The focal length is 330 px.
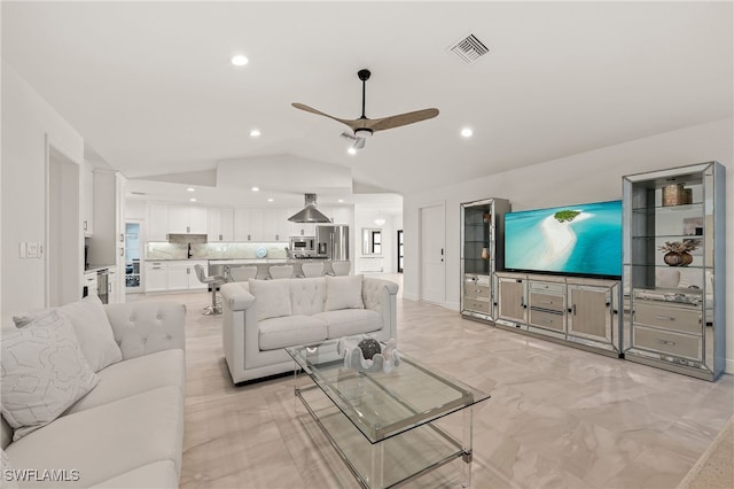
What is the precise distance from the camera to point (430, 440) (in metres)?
2.01

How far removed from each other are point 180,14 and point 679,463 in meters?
4.04

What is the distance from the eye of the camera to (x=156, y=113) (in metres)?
3.56

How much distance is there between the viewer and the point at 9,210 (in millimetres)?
2338

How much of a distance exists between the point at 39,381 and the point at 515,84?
157 inches

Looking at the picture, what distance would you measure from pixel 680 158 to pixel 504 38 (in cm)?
257

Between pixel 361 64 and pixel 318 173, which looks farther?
pixel 318 173

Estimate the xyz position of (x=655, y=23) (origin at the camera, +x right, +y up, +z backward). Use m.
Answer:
(2.01, 1.54, -2.29)

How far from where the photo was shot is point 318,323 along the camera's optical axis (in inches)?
128

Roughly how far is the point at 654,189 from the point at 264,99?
174 inches

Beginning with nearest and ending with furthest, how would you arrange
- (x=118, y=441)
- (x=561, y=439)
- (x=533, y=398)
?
1. (x=118, y=441)
2. (x=561, y=439)
3. (x=533, y=398)

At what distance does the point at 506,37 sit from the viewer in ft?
8.35

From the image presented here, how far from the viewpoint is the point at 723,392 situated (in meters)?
2.79

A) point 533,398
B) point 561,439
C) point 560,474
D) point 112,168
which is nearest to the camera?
point 560,474

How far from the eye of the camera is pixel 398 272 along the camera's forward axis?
13273mm

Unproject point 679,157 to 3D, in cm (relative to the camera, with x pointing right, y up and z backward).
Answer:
(335, 93, -353)

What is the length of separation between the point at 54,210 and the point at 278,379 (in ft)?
10.6

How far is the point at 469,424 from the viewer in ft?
5.84

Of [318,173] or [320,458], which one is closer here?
[320,458]

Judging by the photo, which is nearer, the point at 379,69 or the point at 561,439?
the point at 561,439

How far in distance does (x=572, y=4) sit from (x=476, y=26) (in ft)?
2.02

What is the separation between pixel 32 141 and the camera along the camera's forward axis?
2707 millimetres

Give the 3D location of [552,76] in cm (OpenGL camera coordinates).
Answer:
(168, 153, -299)
